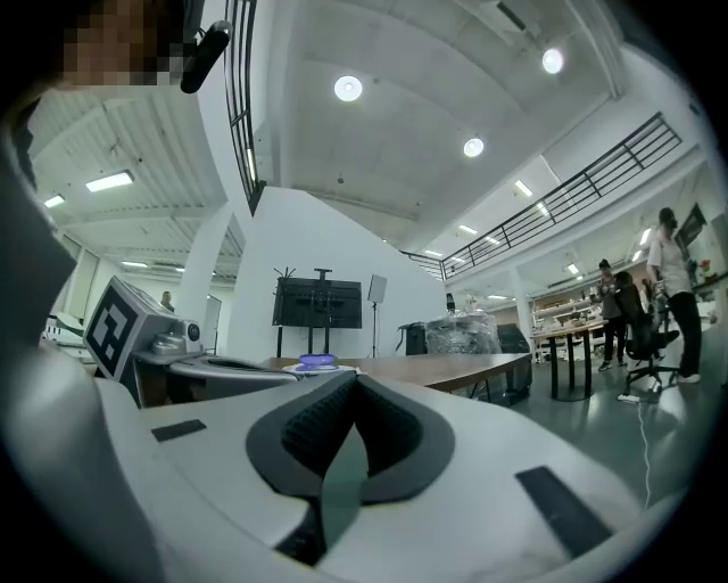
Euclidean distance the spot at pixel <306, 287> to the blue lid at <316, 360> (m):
1.85
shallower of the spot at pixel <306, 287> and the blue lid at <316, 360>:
blue lid at <316, 360>
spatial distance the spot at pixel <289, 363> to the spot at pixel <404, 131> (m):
5.08
